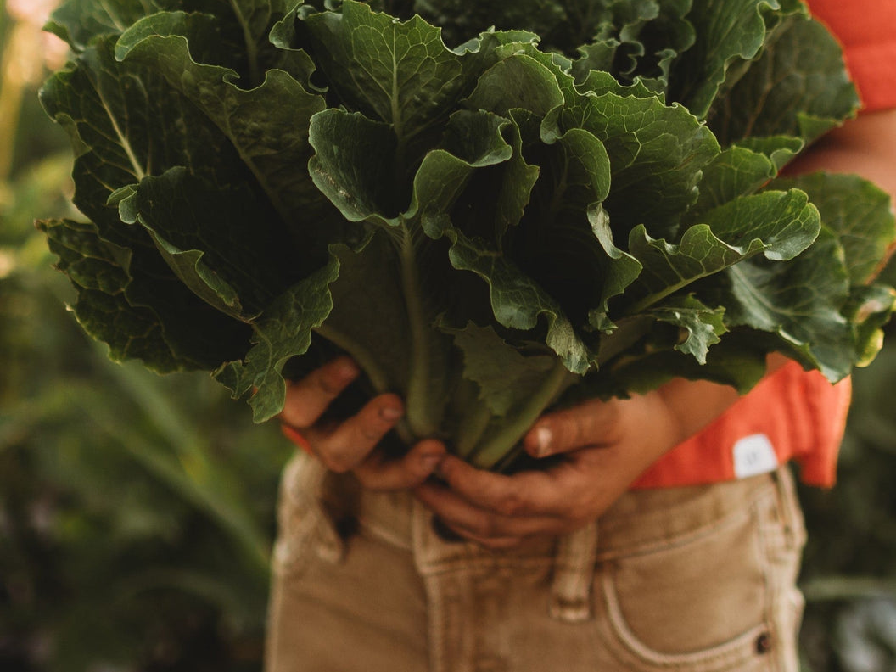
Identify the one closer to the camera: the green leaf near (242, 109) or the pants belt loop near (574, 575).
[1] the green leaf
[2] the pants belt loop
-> 1
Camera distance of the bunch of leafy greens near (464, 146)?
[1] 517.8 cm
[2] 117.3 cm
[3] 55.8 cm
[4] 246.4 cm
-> 3
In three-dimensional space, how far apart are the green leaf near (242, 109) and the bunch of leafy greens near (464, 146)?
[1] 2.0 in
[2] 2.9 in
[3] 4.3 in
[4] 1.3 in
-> 2
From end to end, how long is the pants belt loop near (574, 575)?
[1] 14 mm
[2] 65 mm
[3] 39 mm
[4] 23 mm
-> 3
